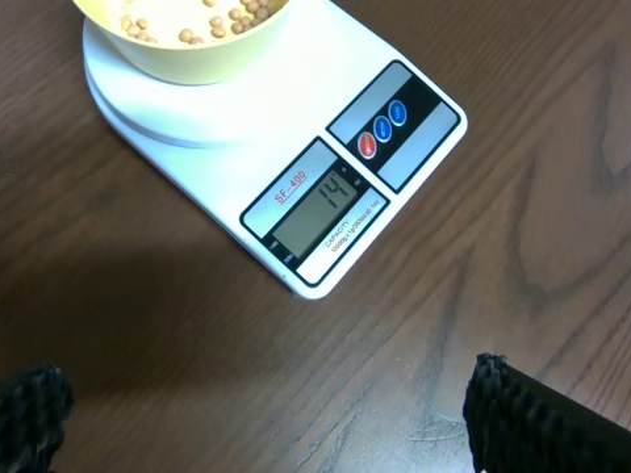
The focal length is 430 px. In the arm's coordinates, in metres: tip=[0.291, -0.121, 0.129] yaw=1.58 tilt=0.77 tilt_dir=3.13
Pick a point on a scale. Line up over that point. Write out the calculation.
Scale: pixel (301, 146)
Where the gripper would land: (262, 380)
Offset right in the picture ≈ 0.020 m
Offset up in the picture ≈ 0.124 m
Picture right, in the arm's axes = (cos(yaw), sin(yaw)) = (cos(1.58), sin(1.58)) = (-0.009, 1.000)
Picture up, in the arm's axes = (-sin(yaw), cos(yaw)) = (-1.000, -0.009)
Move = offset right × picture right + offset up × picture up = 0.020 × (-0.009, 1.000) + 0.124 × (-1.000, -0.009) = (-0.124, 0.019) m
Goal = tip + move = (0.291, -0.121) + (-0.124, 0.019) = (0.167, -0.102) m
Length of the move = √((-0.124)² + 0.019²) = 0.125 m
Lined up before moving (within 0.02 m)? 0.125 ≥ 0.02, so no
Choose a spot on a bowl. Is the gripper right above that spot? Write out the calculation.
Bowl: pixel (199, 65)
Where the gripper would land: (262, 380)
Offset right in the picture ≈ -0.033 m
Offset up in the picture ≈ 0.146 m
Picture right, in the arm's axes = (cos(yaw), sin(yaw)) = (cos(1.58), sin(1.58)) = (-0.009, 1.000)
Picture up, in the arm's axes = (-sin(yaw), cos(yaw)) = (-1.000, -0.009)
Move = offset right × picture right + offset up × picture up = -0.033 × (-0.009, 1.000) + 0.146 × (-1.000, -0.009) = (-0.146, -0.034) m
Goal = tip + move = (0.291, -0.121) + (-0.146, -0.034) = (0.145, -0.155) m
Length of the move = √((-0.146)² + (-0.034)²) = 0.150 m
Lined up (within 0.02 m)? 0.150 ≥ 0.02, so no
